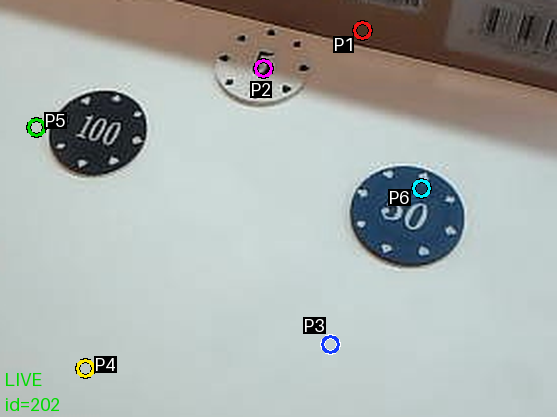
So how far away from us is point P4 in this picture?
29.7 centimetres

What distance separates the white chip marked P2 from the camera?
35.6 centimetres

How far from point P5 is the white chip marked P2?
9.3 centimetres

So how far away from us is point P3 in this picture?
30.0 centimetres

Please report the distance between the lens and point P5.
34.5 centimetres

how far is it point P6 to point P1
7.0 centimetres

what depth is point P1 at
35.3 centimetres

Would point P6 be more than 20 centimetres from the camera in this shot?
yes

